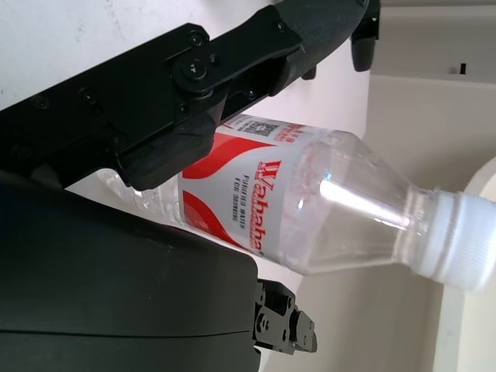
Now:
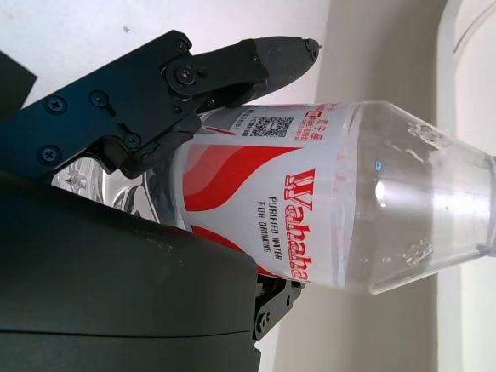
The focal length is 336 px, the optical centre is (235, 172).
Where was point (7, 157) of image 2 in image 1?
on the gripper
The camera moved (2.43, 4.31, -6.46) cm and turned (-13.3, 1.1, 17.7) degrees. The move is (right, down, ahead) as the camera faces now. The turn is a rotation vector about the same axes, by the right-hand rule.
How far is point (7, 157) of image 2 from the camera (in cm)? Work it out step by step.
Same point in image 1: it moves with the camera, so can't triangulate
Depth by eye ≈ 6.3 cm
